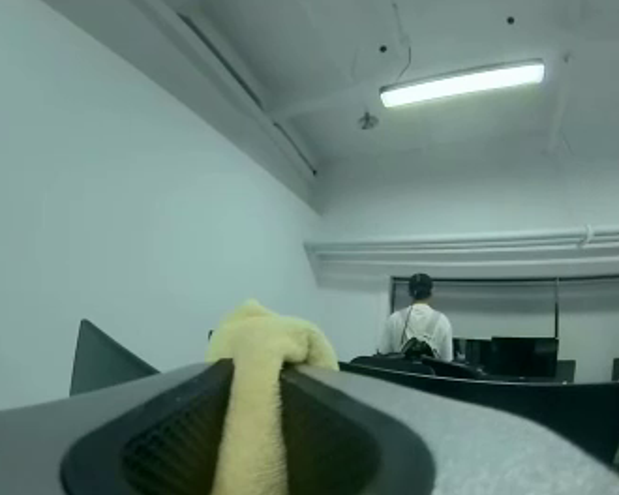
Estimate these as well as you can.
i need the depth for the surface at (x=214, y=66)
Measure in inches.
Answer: About 84.9 inches.
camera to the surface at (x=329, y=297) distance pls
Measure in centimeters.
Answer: Depth: 358.4 centimeters.
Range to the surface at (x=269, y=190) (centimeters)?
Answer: The camera is 267.1 centimeters from the surface at (x=269, y=190).
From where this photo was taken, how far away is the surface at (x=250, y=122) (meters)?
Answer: 2.784 meters or so.
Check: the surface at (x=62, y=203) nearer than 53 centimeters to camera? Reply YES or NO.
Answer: NO.
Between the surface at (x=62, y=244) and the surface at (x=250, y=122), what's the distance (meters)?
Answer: Approximately 2.287 meters.
